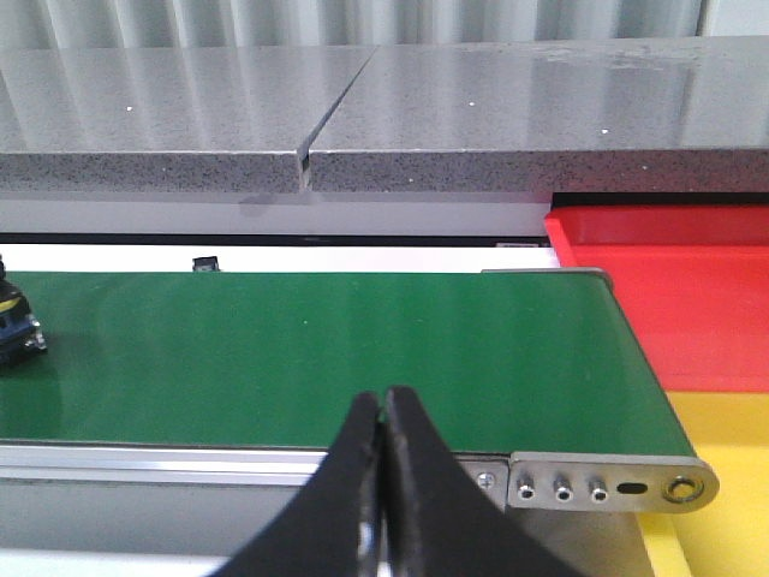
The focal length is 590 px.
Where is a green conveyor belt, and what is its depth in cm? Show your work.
Position in the image: (522, 361)
Edge pixels: (41, 355), (647, 363)
Apparent span = √((647 - 41)² + (363 - 355)²) = 606 px
Real span ≈ 30.6 cm
Depth = focal length × real span / apparent span = 590 × 30.6 / 606 = 29.8 cm
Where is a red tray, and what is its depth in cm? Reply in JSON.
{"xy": [687, 267], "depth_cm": 50.1}
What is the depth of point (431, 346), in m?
0.30
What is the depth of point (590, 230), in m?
0.53
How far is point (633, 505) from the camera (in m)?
0.24
